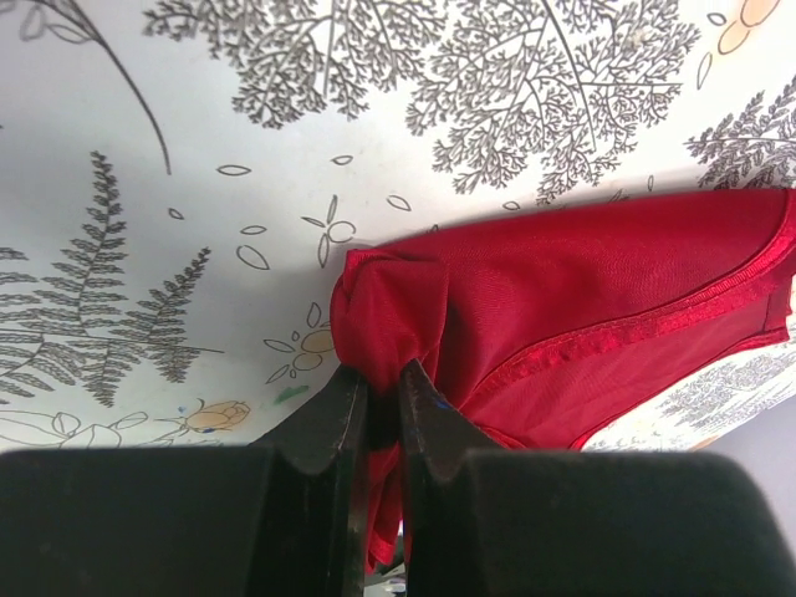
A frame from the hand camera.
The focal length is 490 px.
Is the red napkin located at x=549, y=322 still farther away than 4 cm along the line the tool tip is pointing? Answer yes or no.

No

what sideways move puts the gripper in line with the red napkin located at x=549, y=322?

5.9 cm to the right

